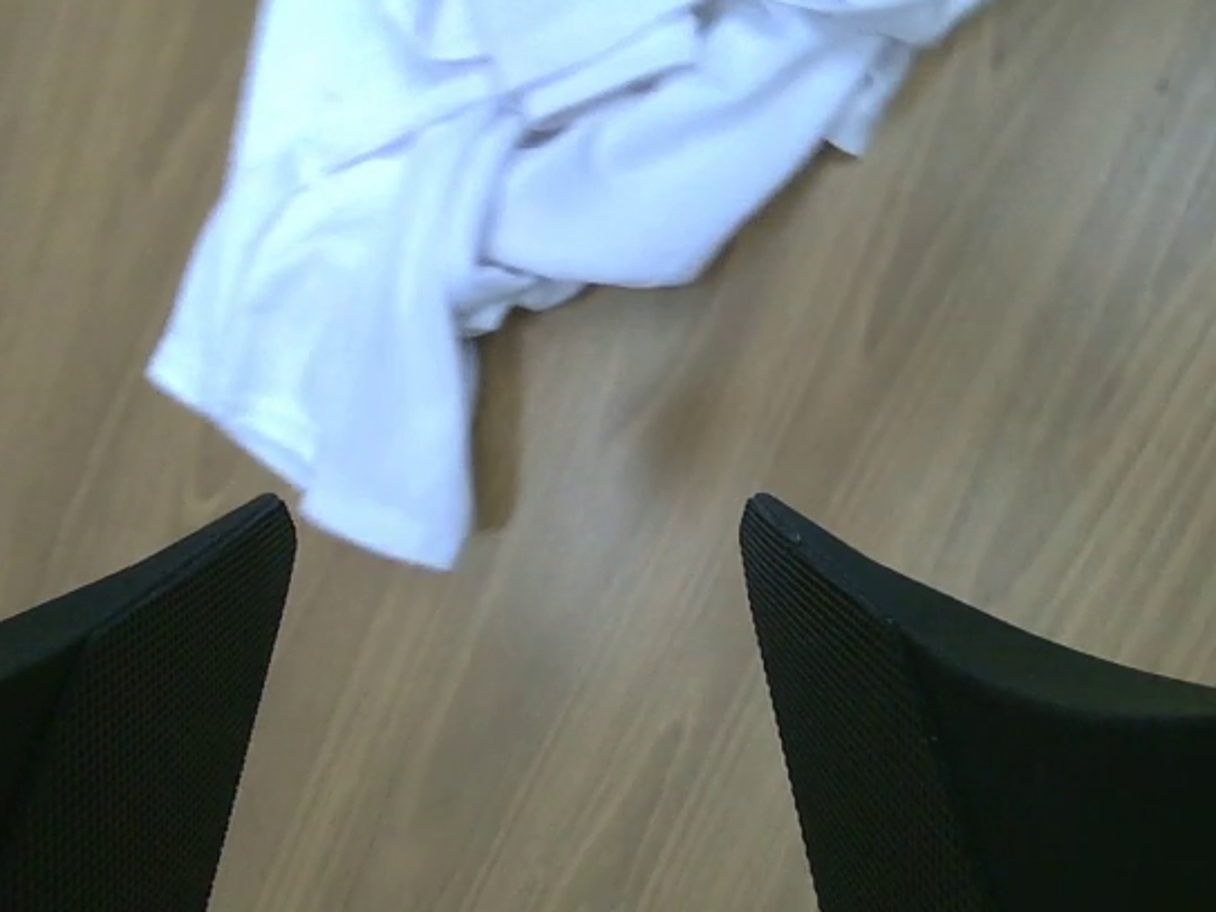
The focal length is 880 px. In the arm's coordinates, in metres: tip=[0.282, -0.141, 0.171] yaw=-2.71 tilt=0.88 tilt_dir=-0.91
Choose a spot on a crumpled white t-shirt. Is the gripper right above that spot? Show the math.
Crumpled white t-shirt: at (587, 104)
Where the gripper would land: (664, 432)
Error right in the image ≈ -0.019 m
Error up in the image ≈ 0.109 m
Image right, in the arm's axes = (cos(yaw), sin(yaw)) = (cos(-2.71), sin(-2.71)) = (-0.908, -0.418)
Image up, in the arm's axes = (-sin(yaw), cos(yaw)) = (0.418, -0.908)
Move = error right × image right + error up × image up = -0.019 × (-0.908, -0.418) + 0.109 × (0.418, -0.908) = (0.063, -0.091) m
Goal = tip + move = (0.282, -0.141) + (0.063, -0.091) = (0.345, -0.232) m
Length of the move = √(0.063² + (-0.091)²) = 0.111 m
Lined up (within 0.02 m)? 0.111 ≥ 0.02, so no
